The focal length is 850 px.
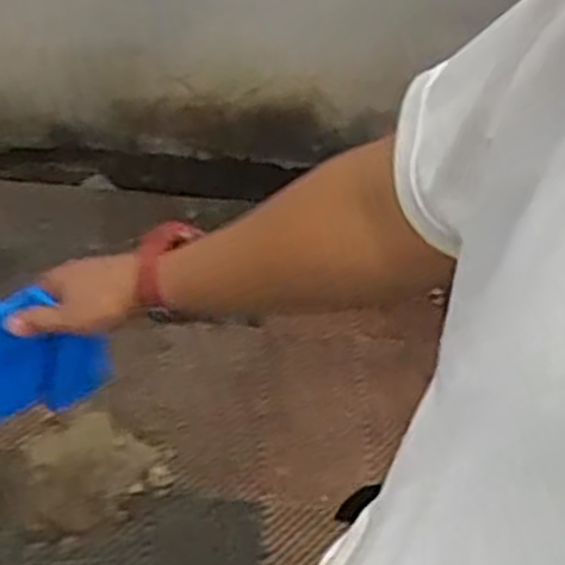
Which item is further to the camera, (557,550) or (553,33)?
(553,33)

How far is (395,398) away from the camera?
1779 millimetres

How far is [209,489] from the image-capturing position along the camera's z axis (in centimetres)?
159.6

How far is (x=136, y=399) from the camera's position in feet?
5.45

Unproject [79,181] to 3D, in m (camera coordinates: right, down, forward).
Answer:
(-0.535, -0.264, 2.183)

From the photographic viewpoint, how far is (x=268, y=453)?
1.67 meters

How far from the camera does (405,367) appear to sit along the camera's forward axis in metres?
1.85

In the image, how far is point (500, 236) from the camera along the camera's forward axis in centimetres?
36.0

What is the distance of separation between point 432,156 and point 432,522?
0.575ft

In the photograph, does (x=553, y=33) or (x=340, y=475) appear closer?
(x=553, y=33)

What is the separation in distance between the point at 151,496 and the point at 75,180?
0.94 meters

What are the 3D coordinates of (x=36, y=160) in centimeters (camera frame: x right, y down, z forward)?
(-64.3, -31.8, 215.3)

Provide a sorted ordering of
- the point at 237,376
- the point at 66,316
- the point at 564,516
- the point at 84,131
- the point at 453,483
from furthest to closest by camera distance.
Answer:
the point at 84,131
the point at 237,376
the point at 66,316
the point at 453,483
the point at 564,516

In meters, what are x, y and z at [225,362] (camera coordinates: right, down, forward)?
(-0.119, 0.165, 1.772)

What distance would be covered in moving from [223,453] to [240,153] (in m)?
0.81

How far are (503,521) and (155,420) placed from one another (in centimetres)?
139.9

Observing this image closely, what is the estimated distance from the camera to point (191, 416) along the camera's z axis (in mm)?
1681

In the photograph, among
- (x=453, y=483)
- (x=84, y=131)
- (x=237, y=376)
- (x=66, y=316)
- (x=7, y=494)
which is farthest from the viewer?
(x=84, y=131)

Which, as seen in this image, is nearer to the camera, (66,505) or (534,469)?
(534,469)

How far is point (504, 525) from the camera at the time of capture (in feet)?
0.99

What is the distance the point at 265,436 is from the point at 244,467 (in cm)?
8.3

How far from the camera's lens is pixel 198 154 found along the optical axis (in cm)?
209.2

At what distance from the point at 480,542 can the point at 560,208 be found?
0.12 m
